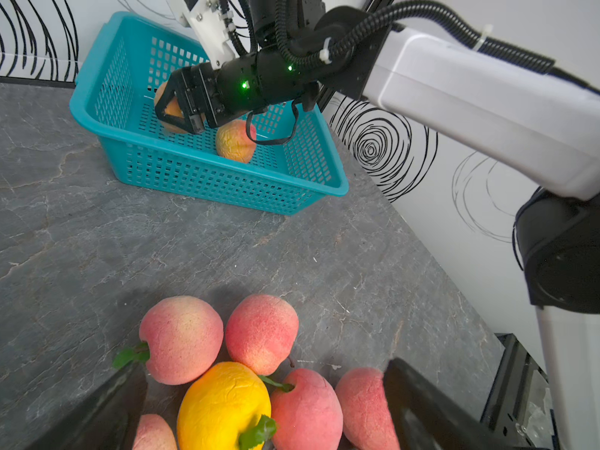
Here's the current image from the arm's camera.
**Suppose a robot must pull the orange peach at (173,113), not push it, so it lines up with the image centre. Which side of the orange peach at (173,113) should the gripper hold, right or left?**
Right.

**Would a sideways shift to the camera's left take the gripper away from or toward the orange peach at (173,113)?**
Toward.

